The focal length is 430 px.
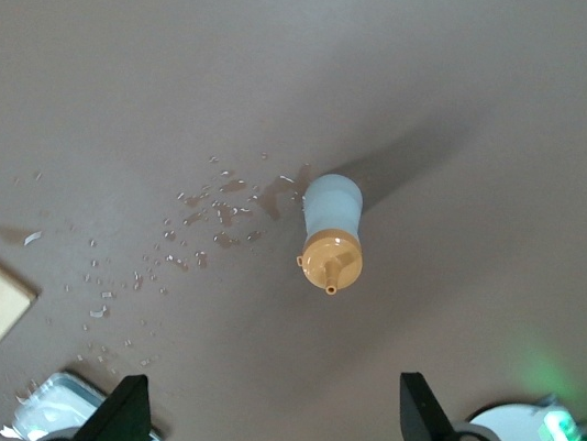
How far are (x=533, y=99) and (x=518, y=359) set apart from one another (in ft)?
1.175

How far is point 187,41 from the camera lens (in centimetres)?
46.1

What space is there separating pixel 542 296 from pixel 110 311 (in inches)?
23.41

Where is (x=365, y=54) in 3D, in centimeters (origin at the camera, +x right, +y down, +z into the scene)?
(7.7, -17.6, 45.0)

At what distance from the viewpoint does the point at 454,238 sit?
1.719ft

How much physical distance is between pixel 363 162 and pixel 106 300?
1.339 ft

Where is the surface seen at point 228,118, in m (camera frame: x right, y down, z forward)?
(-0.075, -0.117, 0.490)

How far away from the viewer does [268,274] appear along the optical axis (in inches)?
22.35

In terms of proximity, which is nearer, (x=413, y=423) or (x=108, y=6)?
(x=413, y=423)

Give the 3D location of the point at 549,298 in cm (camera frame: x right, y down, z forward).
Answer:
(33.5, 10.2, 54.5)

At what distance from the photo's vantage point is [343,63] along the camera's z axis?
0.455 meters

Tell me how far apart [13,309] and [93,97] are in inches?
13.21

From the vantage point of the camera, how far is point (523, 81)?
44.5cm

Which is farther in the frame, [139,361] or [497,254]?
[139,361]

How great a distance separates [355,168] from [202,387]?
16.35 inches

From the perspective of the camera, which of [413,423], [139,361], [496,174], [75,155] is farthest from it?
[139,361]

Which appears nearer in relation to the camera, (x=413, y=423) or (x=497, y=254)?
(x=413, y=423)

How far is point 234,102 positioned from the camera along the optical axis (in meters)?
0.483

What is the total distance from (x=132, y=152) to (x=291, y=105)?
20.1 centimetres

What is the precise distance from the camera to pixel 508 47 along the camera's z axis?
0.434 metres

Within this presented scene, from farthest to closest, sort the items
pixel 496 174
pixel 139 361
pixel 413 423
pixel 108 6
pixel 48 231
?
pixel 139 361
pixel 48 231
pixel 496 174
pixel 108 6
pixel 413 423

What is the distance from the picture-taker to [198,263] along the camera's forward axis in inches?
22.44

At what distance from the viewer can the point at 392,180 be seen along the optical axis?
503mm
